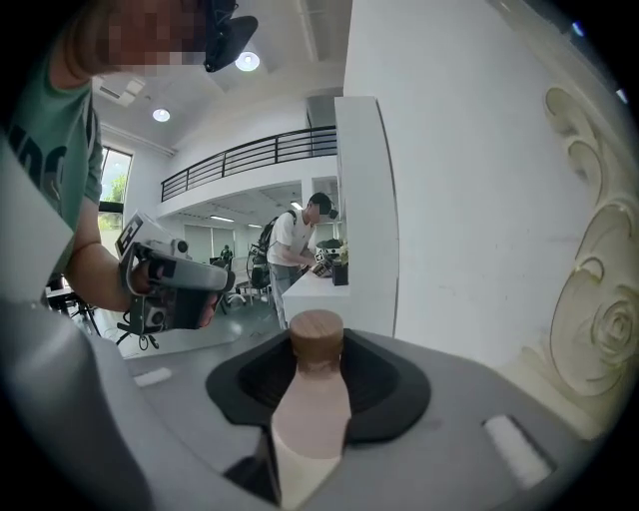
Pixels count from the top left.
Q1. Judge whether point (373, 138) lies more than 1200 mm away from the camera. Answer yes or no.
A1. No

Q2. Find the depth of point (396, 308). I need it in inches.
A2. 28.4 in

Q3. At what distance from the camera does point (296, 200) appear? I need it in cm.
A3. 397.7 cm

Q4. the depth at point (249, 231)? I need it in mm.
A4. 5922 mm

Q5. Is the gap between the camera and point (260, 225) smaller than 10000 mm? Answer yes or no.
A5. Yes

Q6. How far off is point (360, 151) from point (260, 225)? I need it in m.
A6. 5.667 m

